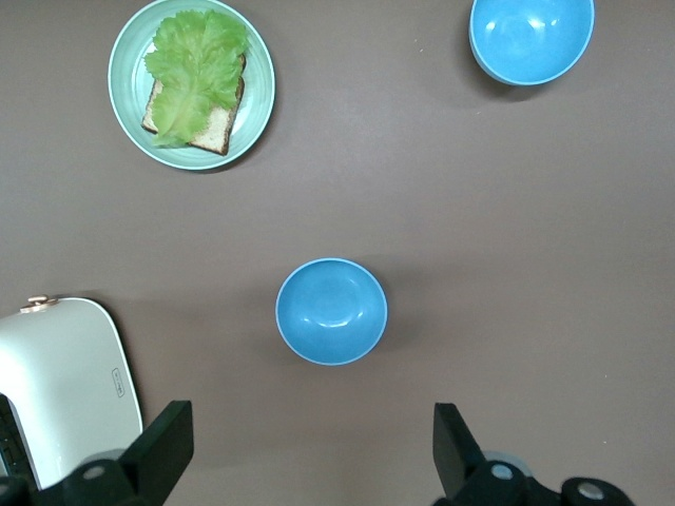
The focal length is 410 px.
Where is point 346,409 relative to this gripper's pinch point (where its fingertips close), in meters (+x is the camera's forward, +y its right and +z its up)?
(0.403, 0.018, -0.149)

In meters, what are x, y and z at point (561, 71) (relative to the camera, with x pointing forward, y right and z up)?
(0.451, 0.246, 0.208)

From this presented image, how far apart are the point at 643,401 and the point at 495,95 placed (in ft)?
1.520

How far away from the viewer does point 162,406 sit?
571 millimetres

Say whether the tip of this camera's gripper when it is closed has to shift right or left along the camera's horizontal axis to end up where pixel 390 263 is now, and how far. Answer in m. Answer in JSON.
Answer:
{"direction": "right", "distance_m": 0.076}

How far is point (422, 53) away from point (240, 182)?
0.276 metres

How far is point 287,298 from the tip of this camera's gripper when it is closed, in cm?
34.6

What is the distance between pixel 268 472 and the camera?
0.584 m

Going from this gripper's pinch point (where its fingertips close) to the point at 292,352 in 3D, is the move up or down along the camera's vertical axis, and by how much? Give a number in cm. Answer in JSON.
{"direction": "down", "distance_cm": 6.7}

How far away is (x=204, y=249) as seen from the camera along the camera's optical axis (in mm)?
536

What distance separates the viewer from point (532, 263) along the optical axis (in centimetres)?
53.3

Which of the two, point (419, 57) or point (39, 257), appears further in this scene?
point (39, 257)

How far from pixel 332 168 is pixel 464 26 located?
233 millimetres

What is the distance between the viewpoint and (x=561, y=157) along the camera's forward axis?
513 mm

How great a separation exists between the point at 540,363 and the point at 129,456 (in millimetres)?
557

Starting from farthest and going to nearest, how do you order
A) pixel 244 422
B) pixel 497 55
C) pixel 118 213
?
pixel 244 422
pixel 118 213
pixel 497 55

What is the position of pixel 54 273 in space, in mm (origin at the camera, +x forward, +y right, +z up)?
(544, -385, -21)

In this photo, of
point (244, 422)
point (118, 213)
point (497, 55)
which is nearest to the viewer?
point (497, 55)

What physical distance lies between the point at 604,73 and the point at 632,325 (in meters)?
0.328

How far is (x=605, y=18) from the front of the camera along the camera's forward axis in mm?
488

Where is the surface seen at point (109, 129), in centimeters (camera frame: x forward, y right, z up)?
(51.5, -29.4, 16.3)

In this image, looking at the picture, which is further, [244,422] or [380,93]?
[244,422]

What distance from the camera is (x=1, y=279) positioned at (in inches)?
21.48

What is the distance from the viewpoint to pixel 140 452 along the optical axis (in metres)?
0.115

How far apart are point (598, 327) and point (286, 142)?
48.0 centimetres

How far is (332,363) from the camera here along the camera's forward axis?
0.498 meters
